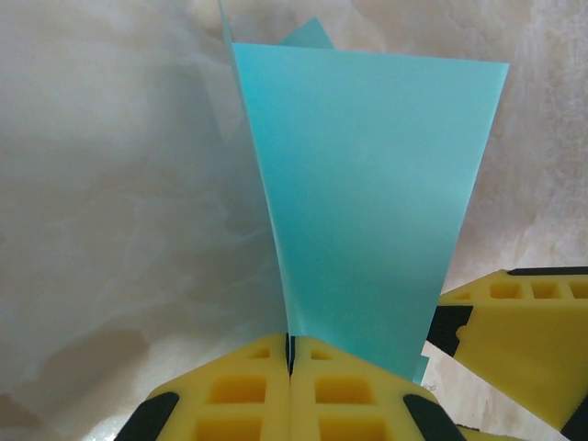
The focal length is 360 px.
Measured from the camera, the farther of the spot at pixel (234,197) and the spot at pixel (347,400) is the spot at pixel (234,197).
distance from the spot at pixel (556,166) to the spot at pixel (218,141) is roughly 12.1 in
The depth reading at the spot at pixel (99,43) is 3.6 in.
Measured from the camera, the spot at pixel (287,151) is 4.4 in away.
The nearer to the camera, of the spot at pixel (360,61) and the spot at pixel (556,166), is the spot at pixel (360,61).
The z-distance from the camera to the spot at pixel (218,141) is 4.4 in.
